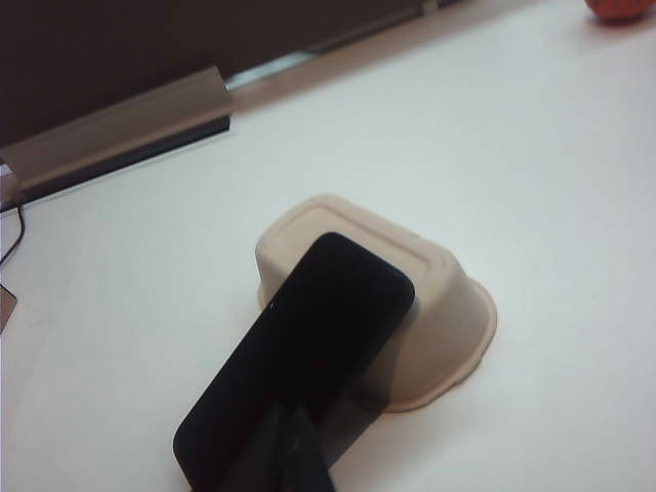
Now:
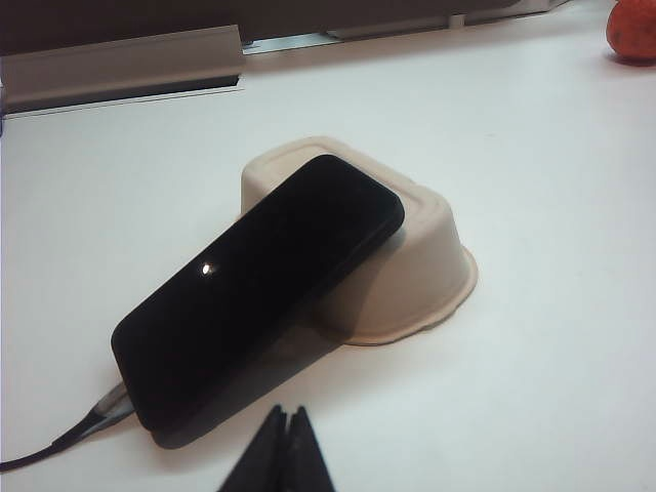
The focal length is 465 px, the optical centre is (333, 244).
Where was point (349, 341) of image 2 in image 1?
[387, 409]
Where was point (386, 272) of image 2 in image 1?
[409, 344]
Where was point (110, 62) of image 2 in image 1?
[104, 129]
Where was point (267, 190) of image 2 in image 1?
[284, 271]
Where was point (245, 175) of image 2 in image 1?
[259, 256]
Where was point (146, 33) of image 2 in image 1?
[131, 93]
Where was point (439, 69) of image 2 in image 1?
[422, 69]
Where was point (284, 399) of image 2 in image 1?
[338, 480]
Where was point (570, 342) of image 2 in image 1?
[597, 376]
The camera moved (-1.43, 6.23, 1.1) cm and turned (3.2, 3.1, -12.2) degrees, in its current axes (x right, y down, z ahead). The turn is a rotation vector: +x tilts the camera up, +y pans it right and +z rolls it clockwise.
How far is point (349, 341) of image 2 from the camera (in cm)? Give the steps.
In image 1: (387, 409)
Lens distortion: small
Corrected for the turn = (387, 409) rotated by (-3.2, -3.1, 12.2) degrees = (323, 443)
Disparity in y = 443 - 341 = 102 px
Pixels from centre = 443 - 244 = 199 px
Depth = (focal length * move down - pixels from centre * move ahead) / disparity = (465 * 6.23 - 199 * 1.1) / 102 = (2896.95 - 218.9) / 102 = 2678.05 / 102 = 26.3 cm
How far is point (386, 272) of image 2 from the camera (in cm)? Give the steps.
In image 1: (409, 344)
Lens distortion: small
Corrected for the turn = (409, 344) rotated by (-3.2, -3.1, 12.2) degrees = (359, 382)
Disparity in y = 382 - 272 = 110 px
Pixels from centre = 382 - 244 = 138 px
Depth = (focal length * move down - pixels from centre * move ahead) / disparity = (465 * 6.23 - 138 * 1.1) / 110 = (2896.95 - 151.8) / 110 = 2745.15 / 110 = 25.0 cm
